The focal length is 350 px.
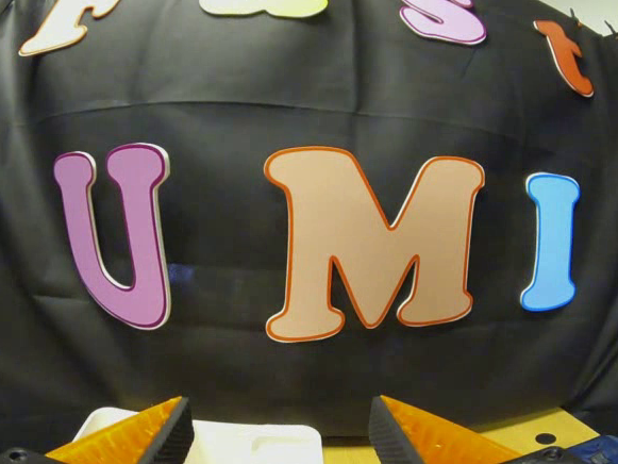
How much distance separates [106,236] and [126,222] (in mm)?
52

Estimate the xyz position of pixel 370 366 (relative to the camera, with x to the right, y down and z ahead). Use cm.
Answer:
(9.7, 22.9, 47.4)

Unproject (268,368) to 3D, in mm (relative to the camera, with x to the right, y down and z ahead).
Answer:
(-56, 224, 454)

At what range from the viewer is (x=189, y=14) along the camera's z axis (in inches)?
16.73

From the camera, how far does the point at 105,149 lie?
1.377 ft

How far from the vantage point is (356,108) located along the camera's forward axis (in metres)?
0.460

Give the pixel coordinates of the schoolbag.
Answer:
(608, 460)

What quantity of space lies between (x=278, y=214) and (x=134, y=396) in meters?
0.418

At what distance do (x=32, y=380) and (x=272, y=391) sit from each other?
1.496 feet

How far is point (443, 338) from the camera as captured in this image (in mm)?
493

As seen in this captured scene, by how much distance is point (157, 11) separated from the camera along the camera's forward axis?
41.7 centimetres

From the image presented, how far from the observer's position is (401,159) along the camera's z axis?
462 mm

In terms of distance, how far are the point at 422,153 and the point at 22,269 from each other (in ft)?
2.215

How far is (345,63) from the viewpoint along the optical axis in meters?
0.457

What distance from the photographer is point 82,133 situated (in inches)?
16.36
